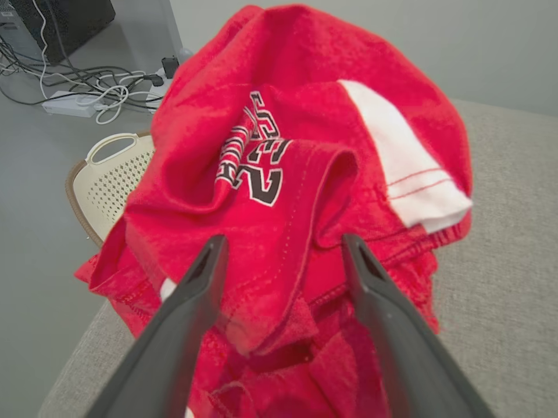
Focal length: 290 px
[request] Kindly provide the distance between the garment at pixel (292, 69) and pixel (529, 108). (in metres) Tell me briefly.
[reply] About 0.595 m.
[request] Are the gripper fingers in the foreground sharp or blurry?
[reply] Blurry
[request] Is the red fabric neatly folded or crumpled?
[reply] Crumpled
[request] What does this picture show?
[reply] A gripper's two dark fingers are in front of a bunched-up red cloth item with white patches and black-and-white lettering, with a light-coloured basket and tangled cables in the background.
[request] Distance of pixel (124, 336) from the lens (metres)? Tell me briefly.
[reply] I'd estimate 0.180 m.
